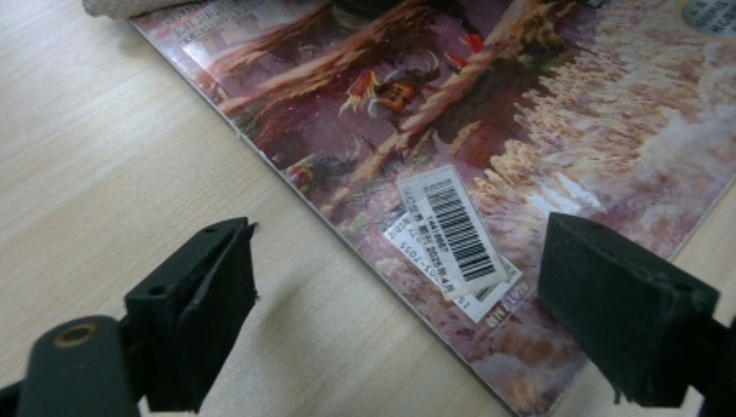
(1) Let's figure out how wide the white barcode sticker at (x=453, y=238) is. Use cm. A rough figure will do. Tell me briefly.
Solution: 2 cm or so.
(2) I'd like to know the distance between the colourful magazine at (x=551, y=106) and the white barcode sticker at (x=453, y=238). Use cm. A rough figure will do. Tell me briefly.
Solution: 6 cm
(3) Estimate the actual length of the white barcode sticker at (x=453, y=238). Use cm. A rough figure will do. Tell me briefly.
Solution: I'd guess 4 cm.
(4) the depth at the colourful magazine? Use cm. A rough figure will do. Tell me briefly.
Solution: It's roughly 13 cm from the lens.
